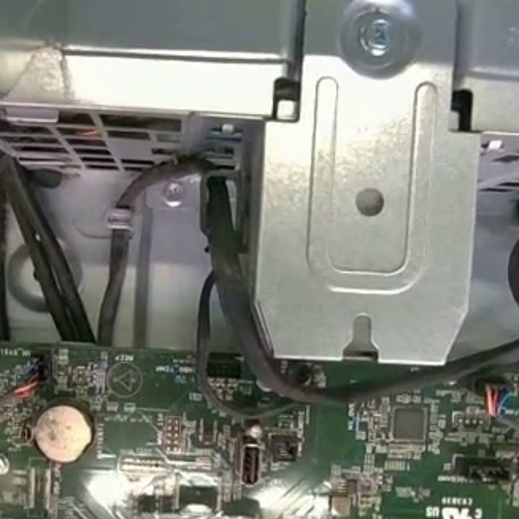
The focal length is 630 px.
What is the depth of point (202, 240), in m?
0.235
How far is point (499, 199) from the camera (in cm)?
23.5
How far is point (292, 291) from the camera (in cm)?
14.0
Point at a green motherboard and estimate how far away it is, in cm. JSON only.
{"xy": [403, 494], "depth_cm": 22.8}
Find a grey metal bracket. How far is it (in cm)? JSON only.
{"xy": [365, 184], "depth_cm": 13.9}
